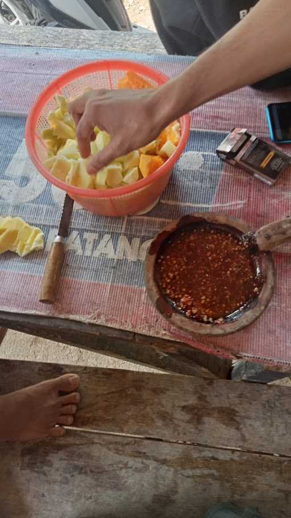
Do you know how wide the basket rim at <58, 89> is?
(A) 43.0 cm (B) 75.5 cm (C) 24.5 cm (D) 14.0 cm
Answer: (C)
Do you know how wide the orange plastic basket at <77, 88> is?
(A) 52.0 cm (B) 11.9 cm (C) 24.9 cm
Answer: (C)
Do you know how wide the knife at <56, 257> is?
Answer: 2.2 cm
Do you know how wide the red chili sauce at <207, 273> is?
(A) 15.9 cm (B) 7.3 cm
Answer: (A)
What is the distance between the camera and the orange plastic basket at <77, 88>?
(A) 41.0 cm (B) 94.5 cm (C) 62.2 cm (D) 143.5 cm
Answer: (B)
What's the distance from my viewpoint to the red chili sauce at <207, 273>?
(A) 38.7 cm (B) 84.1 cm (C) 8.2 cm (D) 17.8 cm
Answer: (B)
